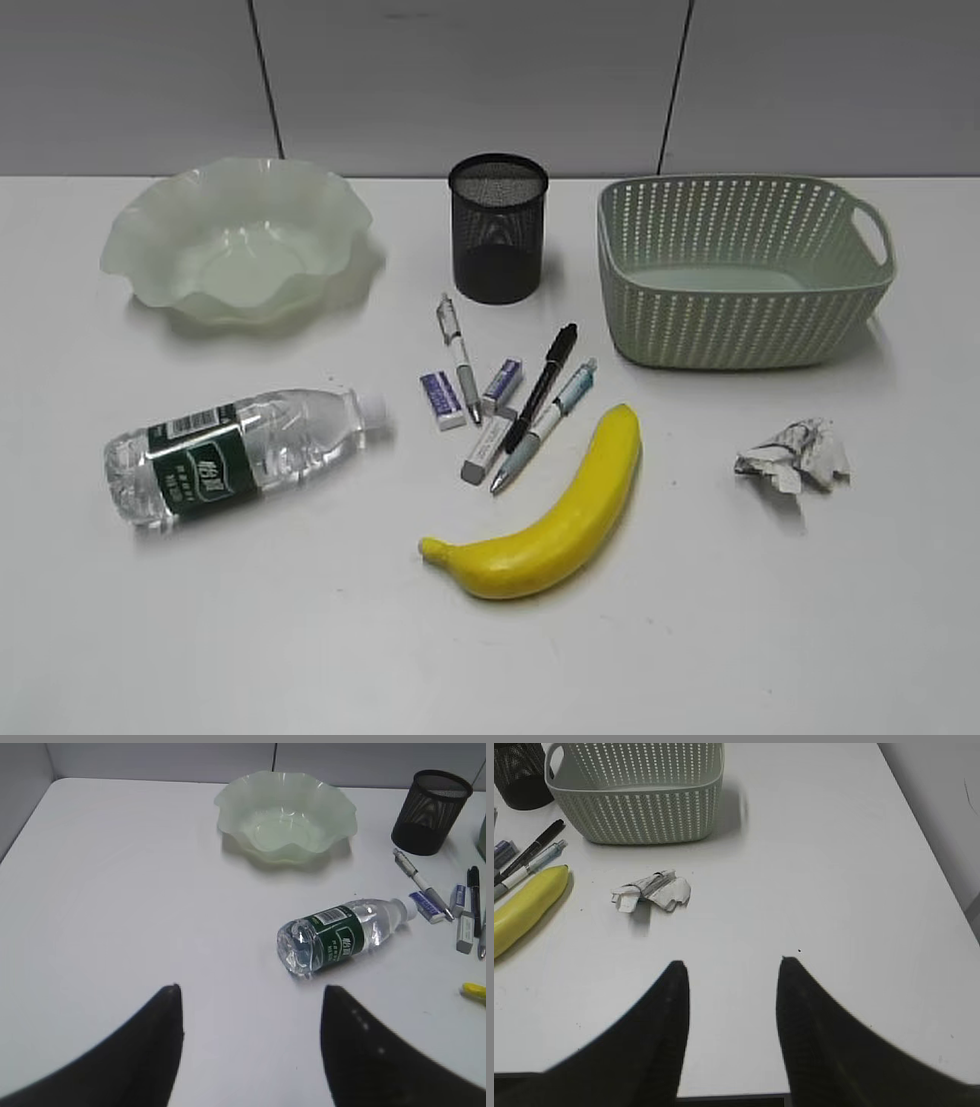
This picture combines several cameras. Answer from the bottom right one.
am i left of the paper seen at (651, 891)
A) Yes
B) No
B
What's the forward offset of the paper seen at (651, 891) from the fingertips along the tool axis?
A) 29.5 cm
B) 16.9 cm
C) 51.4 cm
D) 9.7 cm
A
